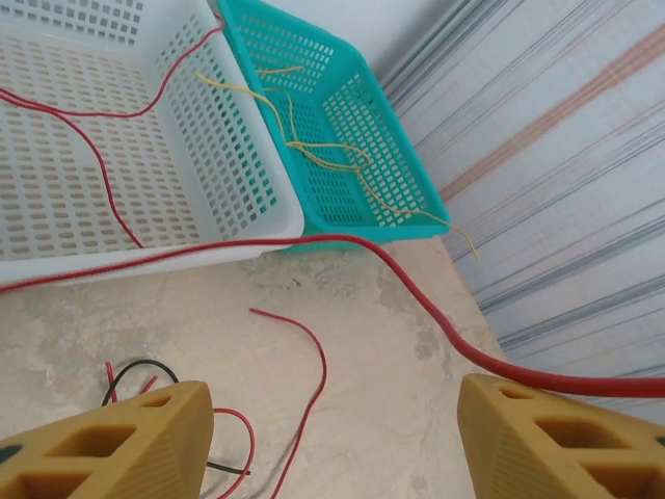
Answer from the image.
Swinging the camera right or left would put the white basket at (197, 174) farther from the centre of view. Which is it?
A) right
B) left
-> A
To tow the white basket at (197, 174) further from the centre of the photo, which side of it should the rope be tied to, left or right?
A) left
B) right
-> A
